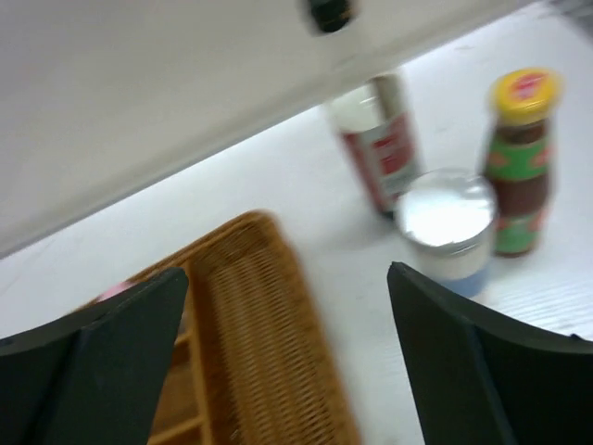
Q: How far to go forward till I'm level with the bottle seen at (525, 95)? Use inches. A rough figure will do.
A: 4
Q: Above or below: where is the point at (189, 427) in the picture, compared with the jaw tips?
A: below
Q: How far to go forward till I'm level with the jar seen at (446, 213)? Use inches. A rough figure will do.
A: 3
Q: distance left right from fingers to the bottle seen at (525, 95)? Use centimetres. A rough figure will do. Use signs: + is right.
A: +14
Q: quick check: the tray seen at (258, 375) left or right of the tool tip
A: left
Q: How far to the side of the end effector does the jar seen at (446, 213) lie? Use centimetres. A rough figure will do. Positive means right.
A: +10
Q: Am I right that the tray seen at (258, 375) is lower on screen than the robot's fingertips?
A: yes
